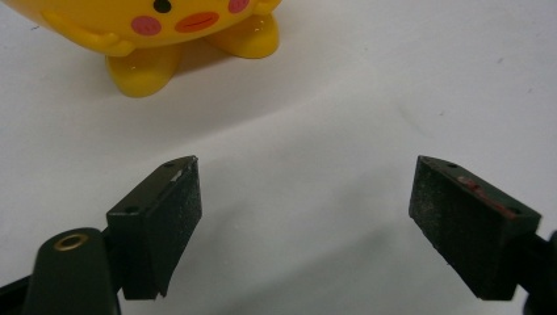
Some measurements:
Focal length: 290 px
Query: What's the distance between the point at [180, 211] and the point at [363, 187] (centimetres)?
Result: I'd say 7.4 centimetres.
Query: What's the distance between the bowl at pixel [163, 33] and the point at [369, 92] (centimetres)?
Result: I'd say 9.7 centimetres.
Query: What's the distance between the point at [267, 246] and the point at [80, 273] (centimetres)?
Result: I'd say 6.5 centimetres.
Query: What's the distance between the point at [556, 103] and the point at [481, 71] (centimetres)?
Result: I'd say 3.7 centimetres.
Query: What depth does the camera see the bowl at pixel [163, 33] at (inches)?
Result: 4.1 inches, roughly.
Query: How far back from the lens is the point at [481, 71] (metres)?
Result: It's roughly 0.150 metres from the lens.
